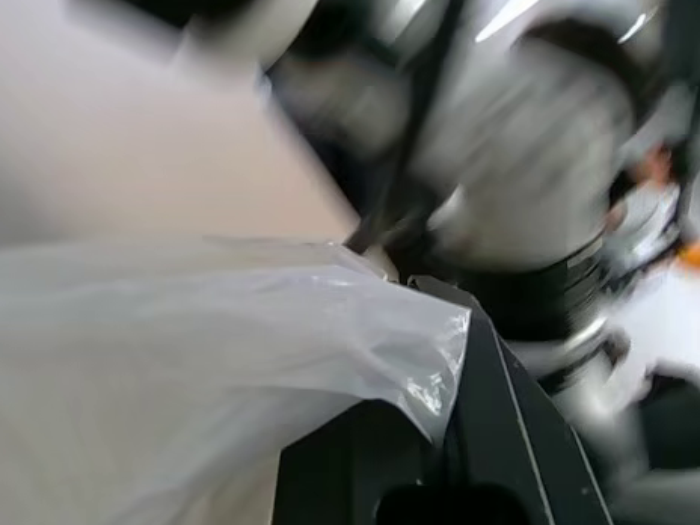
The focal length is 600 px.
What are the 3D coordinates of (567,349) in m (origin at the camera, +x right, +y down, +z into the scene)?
(0.090, 0.036, 0.246)

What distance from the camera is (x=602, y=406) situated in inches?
10.51

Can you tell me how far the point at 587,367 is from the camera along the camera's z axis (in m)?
0.258

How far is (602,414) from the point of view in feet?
0.873

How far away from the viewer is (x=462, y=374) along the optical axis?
68 mm

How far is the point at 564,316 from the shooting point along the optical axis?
0.236 metres

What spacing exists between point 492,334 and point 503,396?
0.011 metres

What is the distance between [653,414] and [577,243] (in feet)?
0.387

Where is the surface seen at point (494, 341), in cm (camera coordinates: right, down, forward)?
(1.8, 1.0, 7.4)

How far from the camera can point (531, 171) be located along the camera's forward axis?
19.7 centimetres

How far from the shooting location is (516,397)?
0.220 feet

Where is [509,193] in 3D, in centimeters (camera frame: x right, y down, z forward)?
(5.4, -2.3, 20.4)

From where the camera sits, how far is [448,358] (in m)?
0.069

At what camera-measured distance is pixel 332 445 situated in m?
0.060
